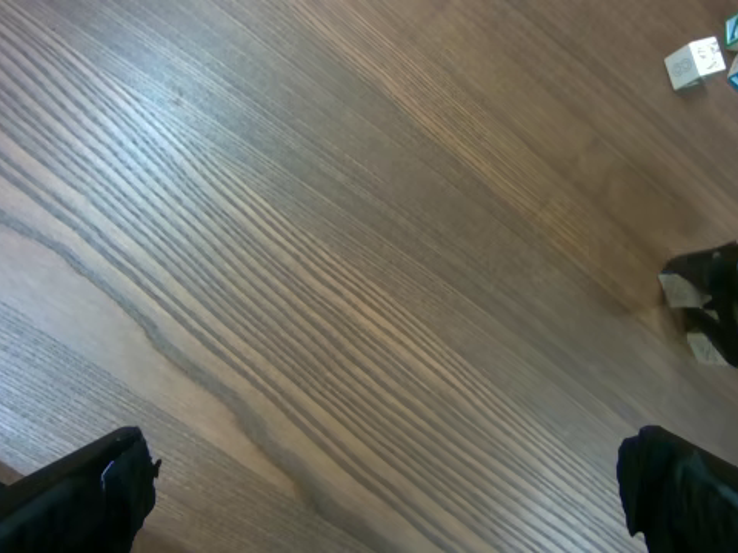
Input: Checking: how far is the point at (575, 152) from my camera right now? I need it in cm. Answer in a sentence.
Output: It's about 40.9 centimeters away.
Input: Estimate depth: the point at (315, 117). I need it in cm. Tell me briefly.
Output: Close to 36.3 centimeters.
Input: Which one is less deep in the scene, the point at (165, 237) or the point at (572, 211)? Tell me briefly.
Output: The point at (165, 237), by the look of it.
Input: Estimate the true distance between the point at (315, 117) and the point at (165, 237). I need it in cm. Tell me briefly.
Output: roughly 13.4 centimeters
